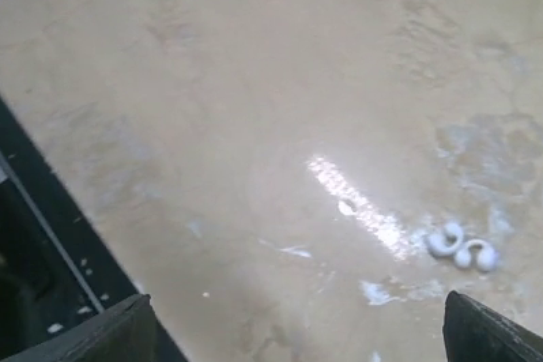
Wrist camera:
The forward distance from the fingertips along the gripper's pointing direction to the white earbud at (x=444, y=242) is 6in.
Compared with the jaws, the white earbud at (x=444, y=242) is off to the right.
